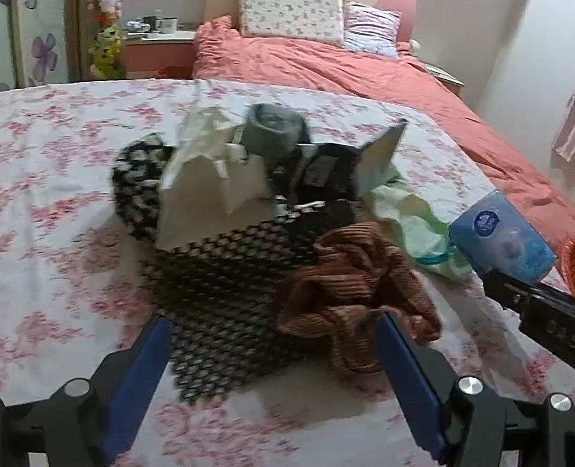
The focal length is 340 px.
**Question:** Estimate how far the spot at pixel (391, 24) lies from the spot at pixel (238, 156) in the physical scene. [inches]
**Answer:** 94.9 in.

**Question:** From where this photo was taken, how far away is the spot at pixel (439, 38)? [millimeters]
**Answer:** 2241 mm.

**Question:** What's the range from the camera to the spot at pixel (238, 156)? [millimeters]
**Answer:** 179 mm.

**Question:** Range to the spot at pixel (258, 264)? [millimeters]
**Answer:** 180 mm.

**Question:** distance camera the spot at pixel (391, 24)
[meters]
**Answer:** 1.976 m.

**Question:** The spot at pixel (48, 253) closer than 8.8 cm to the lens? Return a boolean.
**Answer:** False

